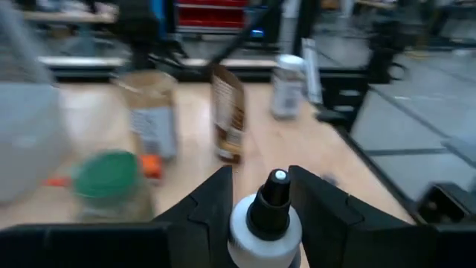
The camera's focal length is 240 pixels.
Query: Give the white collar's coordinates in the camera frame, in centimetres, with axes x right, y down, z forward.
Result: (0.6, 3.8, 7.8)
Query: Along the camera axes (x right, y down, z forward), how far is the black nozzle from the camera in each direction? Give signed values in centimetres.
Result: (0.9, 2.4, 7.5)
